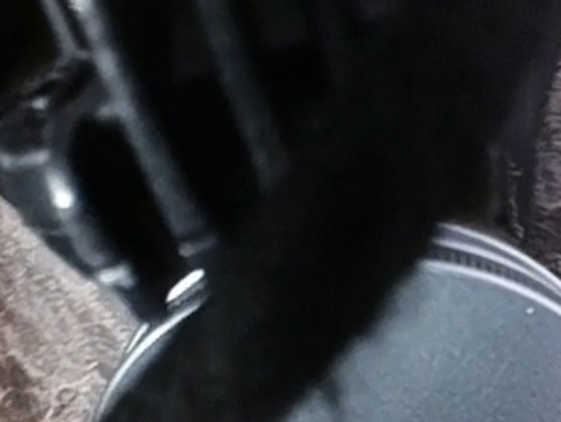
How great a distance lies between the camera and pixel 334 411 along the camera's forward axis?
0.079 m

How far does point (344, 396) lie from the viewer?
0.078 metres

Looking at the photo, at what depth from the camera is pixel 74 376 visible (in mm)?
201

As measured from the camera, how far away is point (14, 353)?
0.203 meters

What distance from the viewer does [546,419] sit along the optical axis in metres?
0.075

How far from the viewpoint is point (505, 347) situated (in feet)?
0.242

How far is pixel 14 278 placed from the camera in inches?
7.76

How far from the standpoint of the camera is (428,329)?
7.5cm

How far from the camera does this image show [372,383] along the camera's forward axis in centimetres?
7.7
